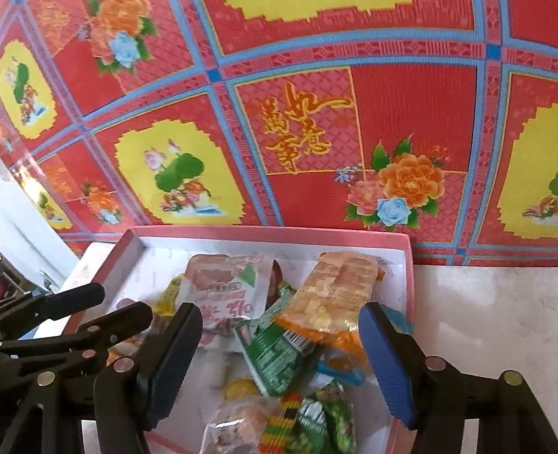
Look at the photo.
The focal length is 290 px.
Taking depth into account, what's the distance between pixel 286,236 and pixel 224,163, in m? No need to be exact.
Approximately 0.07m

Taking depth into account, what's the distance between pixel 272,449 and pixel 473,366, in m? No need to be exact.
Approximately 0.13m

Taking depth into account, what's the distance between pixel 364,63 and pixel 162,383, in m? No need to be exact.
Approximately 0.15m

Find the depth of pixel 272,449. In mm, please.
Approximately 103mm

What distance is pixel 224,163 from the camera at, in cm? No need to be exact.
Approximately 19cm

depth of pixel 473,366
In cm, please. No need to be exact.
Approximately 13cm

